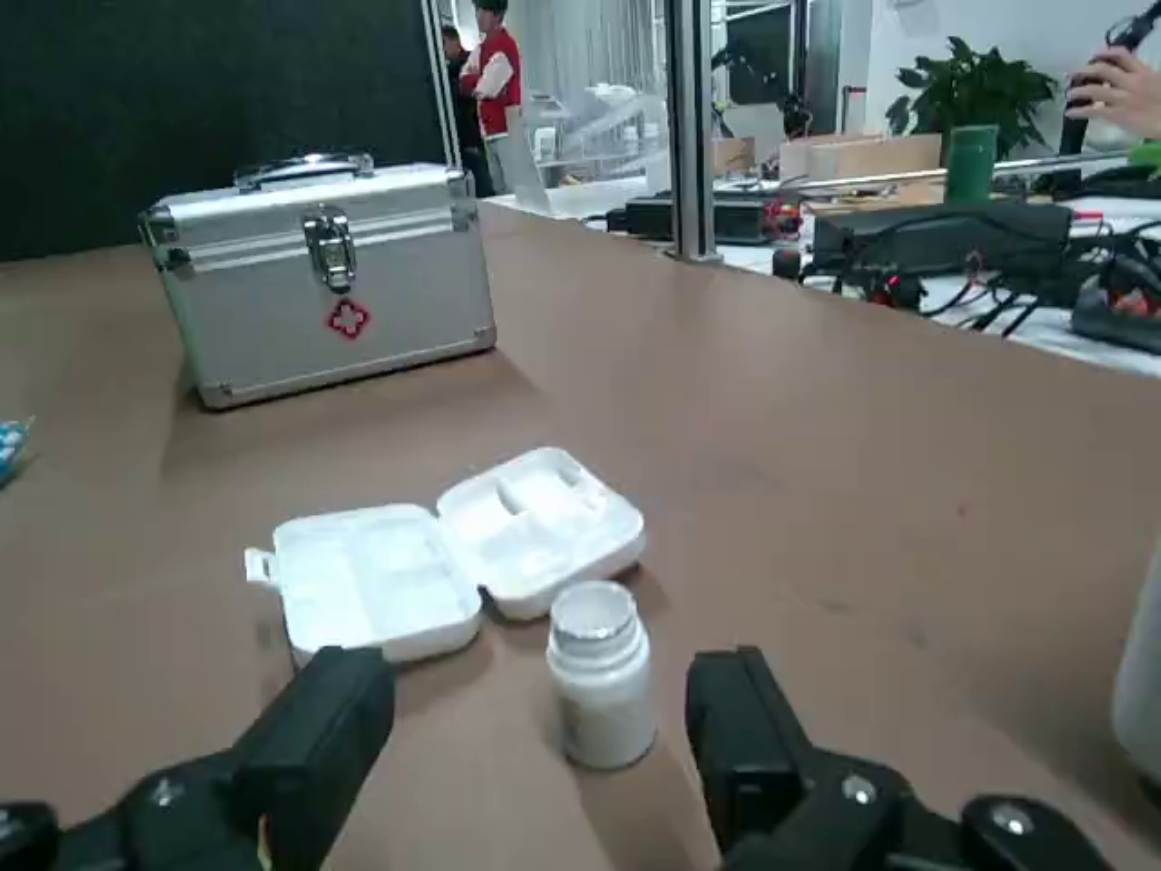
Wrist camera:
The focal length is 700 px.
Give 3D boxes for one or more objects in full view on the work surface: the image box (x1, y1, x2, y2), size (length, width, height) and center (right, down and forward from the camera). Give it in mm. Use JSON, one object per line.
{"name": "white container", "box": [546, 581, 657, 769], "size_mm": [30, 30, 54], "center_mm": [9, 80, 226]}

